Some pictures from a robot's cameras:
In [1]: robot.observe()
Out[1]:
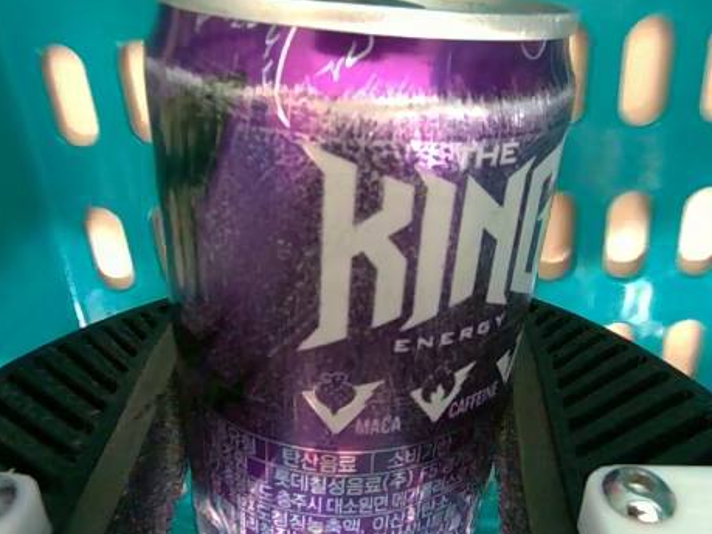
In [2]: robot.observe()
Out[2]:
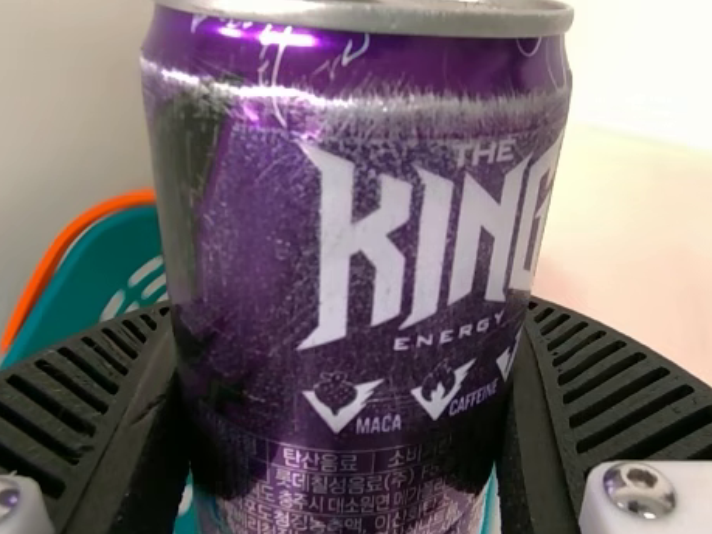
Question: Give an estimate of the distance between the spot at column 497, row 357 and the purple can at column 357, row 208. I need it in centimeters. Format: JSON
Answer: {"value_cm": 3.6}

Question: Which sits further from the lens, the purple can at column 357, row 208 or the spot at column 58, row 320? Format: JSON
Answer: {"value": "spot at column 58, row 320"}

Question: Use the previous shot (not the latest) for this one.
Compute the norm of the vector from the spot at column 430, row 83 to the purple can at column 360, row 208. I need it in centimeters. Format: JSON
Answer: {"value_cm": 1.6}

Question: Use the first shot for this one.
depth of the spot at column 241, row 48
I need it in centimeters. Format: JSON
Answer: {"value_cm": 6.5}

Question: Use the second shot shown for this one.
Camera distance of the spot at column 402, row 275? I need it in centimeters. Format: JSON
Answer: {"value_cm": 7.2}

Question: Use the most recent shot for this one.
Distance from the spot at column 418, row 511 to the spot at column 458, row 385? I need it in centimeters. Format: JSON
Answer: {"value_cm": 2.3}

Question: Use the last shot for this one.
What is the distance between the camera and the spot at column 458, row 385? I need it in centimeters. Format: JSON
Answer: {"value_cm": 8.4}

